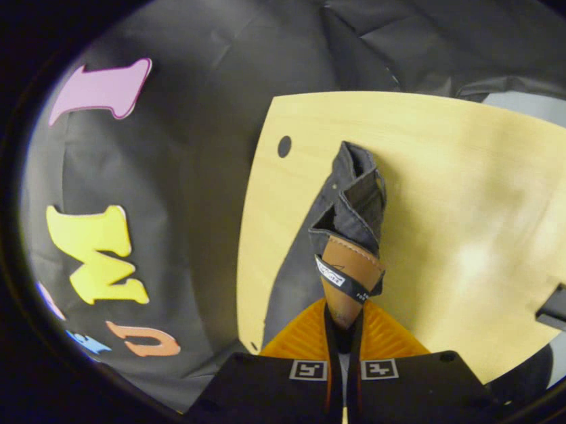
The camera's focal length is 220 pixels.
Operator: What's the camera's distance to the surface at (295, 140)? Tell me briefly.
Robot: The depth is 450 mm.
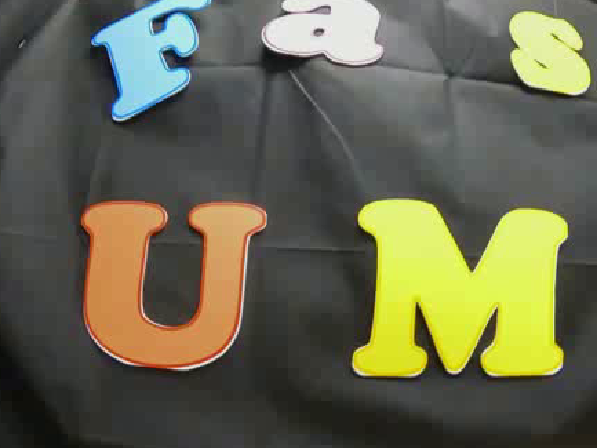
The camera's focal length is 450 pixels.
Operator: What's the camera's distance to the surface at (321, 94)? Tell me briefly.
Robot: The depth is 739 mm.
